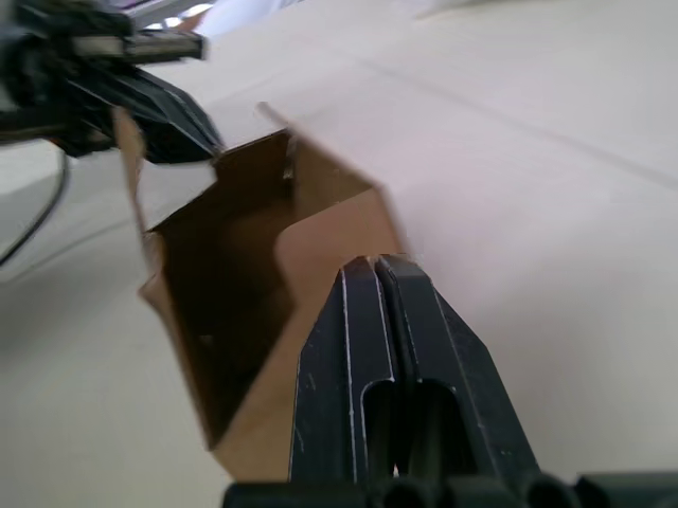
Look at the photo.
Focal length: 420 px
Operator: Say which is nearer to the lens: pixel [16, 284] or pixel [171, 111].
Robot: Of pixel [16, 284] and pixel [171, 111], the one in front from the camera's view is pixel [171, 111].
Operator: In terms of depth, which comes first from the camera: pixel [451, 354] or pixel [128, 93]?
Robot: Comparing how far pixel [451, 354] and pixel [128, 93] are from the camera, the nearer is pixel [451, 354].
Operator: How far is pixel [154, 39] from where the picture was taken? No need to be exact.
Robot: From the look of it, pixel [154, 39] is 19 cm from the camera.
